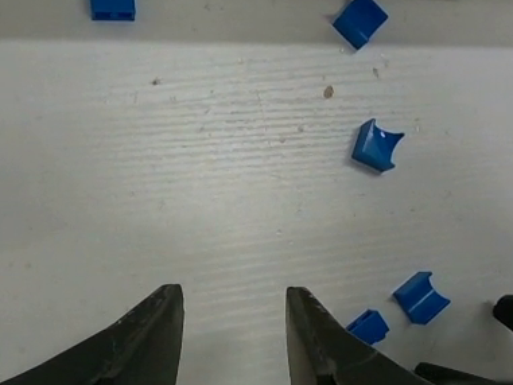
Q: Say someone nudges the blue lego at (x=361, y=18) straight away from the middle of the picture. Would it slide right or left?
A: right
Q: Would a small pan to the left move the blue lego at (x=361, y=18) closer to the edge of the picture?
A: yes
